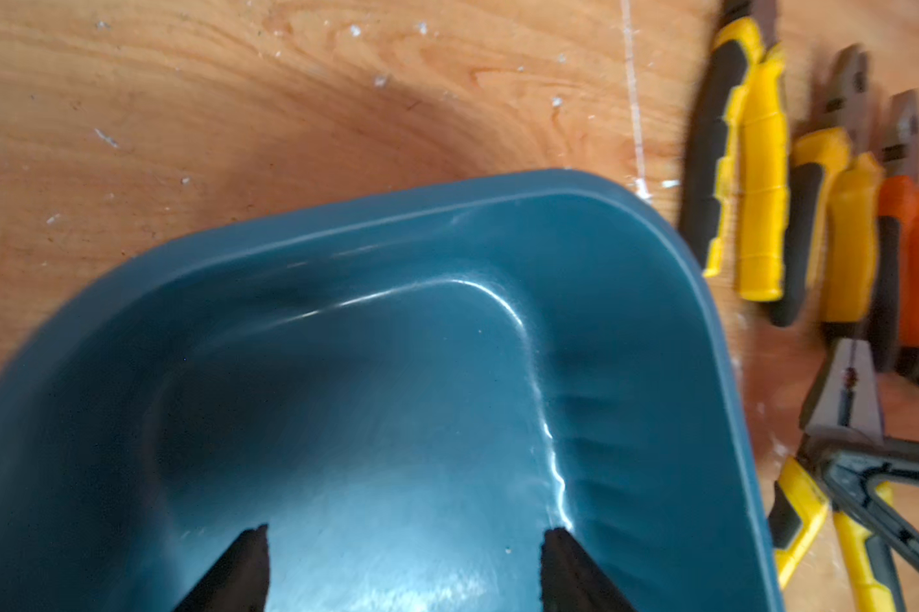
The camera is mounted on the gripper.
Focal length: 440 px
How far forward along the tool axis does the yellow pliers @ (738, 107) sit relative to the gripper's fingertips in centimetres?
Along the gripper's pointing direction, the yellow pliers @ (738, 107) lie ahead of the fingertips by 16.0 centimeters.
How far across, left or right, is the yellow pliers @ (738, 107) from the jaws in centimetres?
In the left-right direction, the yellow pliers @ (738, 107) are displaced from the claw by 16.2 centimeters right.
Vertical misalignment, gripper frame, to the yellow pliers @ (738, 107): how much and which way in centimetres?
The up/down offset of the yellow pliers @ (738, 107) from the tool axis, in the gripper's own frame, is 7.2 centimeters up.
